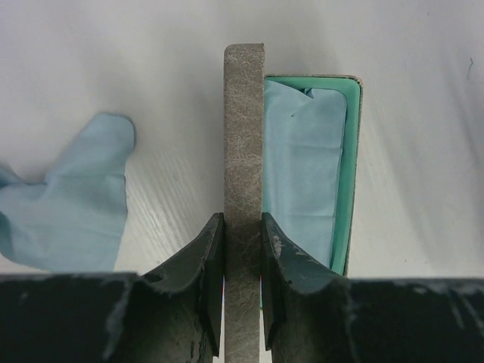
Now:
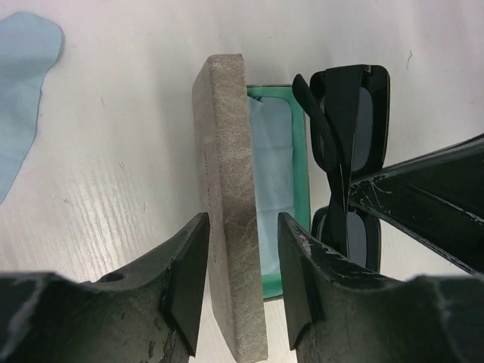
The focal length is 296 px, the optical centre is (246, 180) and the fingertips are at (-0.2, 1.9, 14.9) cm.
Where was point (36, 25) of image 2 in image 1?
[111, 123]
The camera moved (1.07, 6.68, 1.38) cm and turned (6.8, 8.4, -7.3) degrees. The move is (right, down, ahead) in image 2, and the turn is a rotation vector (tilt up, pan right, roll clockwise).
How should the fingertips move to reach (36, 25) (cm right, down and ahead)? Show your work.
Match in image 1: (111, 123)
Lens distortion: small
Corrected for the turn = (111, 123) rotated by (-6.8, -8.4, 7.3) degrees = (65, 135)
Parallax in y = 135 - 25 = 110 px
Pixels from centre = 135 - 180 = -45 px
Depth = (focal length · move down - pixels from centre · move ahead) / parallax = (296 · 6.68 - (-45) · 1.38) / 110 = (1977.28 - (-62.1)) / 110 = 2039.38 / 110 = 18.5 cm
Right of the camera ≈ -13.3 cm
Down from the camera ≈ -9.9 cm
Offset = (right, down, depth) - fingertips = (-13.3, -9.9, 18.5) - (-0.2, 1.9, 14.9) = (-13.1, -11.8, 3.6) cm
Would the fingertips close on that exact spot? no
